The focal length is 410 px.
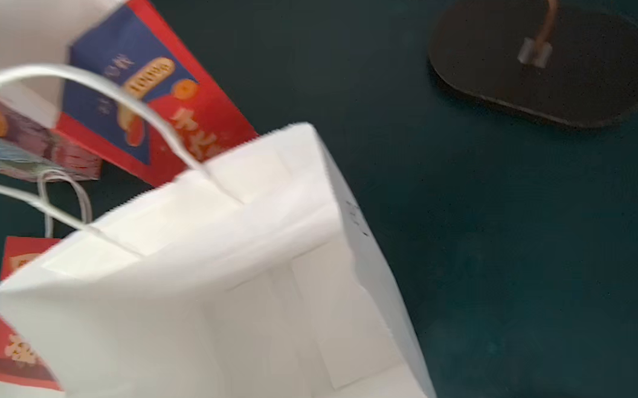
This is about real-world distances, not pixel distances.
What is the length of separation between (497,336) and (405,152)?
0.206 meters

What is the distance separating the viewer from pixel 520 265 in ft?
1.409

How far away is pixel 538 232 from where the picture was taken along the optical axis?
43.5cm

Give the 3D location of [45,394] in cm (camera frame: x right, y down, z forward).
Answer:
(-33.6, 22.4, 46.0)

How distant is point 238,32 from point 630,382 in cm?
57.2

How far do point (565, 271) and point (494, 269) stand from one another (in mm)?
64

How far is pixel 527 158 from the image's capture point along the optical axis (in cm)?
45.6

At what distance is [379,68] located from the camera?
51.6cm

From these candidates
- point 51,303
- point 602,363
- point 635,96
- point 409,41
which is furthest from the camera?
point 409,41

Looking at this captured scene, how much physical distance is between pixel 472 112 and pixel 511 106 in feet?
0.129

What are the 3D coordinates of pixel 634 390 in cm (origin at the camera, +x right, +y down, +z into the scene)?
(28.5, 16.5, 38.4)

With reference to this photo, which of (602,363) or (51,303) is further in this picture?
(602,363)

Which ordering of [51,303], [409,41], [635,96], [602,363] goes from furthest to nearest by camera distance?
[409,41], [635,96], [602,363], [51,303]

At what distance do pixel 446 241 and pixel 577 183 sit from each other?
0.457 feet

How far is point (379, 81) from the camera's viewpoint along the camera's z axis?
0.511 metres

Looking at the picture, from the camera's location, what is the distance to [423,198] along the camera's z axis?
46.5cm

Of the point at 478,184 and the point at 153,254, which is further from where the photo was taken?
the point at 478,184

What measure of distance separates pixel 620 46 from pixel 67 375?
566 mm

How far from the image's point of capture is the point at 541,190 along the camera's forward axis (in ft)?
1.460

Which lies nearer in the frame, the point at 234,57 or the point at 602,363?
the point at 602,363

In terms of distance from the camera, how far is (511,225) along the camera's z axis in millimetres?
441

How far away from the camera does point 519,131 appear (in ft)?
1.527

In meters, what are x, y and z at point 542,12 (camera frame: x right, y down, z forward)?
(0.240, -0.187, 0.478)
